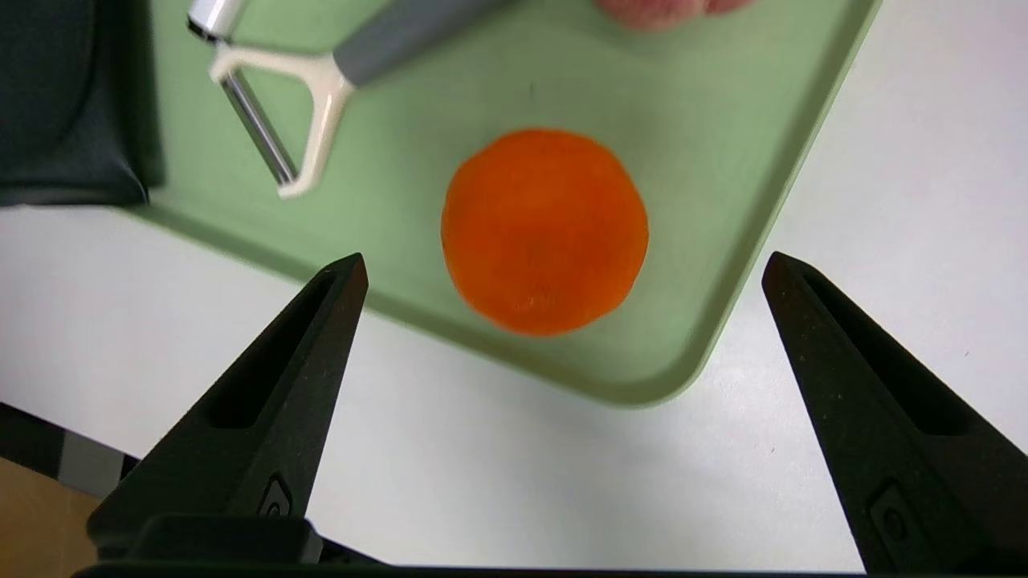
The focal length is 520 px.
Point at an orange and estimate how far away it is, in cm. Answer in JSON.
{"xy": [544, 211], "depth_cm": 15.9}
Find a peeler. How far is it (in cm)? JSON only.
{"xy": [355, 67], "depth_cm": 21.8}
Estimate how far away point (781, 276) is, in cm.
12.1
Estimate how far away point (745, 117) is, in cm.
20.9
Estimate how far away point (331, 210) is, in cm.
24.2
